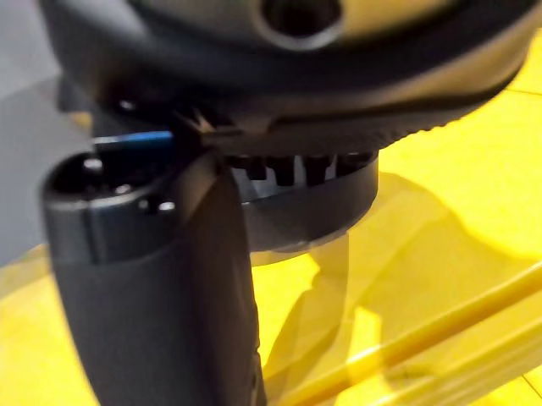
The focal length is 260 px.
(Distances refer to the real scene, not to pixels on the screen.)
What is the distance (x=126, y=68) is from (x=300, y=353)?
115 millimetres

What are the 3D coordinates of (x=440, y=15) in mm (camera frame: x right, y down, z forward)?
(25, -30, 39)

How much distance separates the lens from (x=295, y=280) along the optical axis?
5.34 inches

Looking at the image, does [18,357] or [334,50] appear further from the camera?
[18,357]

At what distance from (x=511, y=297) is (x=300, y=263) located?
0.090 metres

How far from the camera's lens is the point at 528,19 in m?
0.044

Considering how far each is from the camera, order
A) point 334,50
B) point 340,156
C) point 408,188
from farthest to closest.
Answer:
point 408,188 > point 340,156 > point 334,50

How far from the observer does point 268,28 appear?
38 mm

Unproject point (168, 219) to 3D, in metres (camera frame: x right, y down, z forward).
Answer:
(-0.016, 0.002, 0.037)

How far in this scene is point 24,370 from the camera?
6.71 inches

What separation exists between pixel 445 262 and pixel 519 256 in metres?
0.027

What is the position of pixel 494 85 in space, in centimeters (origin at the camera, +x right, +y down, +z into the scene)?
(4.5, -2.5, 5.2)

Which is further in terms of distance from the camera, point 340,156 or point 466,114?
point 340,156

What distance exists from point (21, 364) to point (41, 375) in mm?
37

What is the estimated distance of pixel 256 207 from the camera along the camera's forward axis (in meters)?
0.097

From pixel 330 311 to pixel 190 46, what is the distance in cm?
11.4

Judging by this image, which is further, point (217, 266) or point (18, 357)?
point (18, 357)

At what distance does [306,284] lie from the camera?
0.132 m

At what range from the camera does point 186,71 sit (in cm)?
4.2

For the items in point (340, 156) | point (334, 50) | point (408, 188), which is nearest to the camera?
point (334, 50)

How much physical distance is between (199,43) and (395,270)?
11.9 cm

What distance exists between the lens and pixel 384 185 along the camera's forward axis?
0.159 meters

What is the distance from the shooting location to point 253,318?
0.215 feet
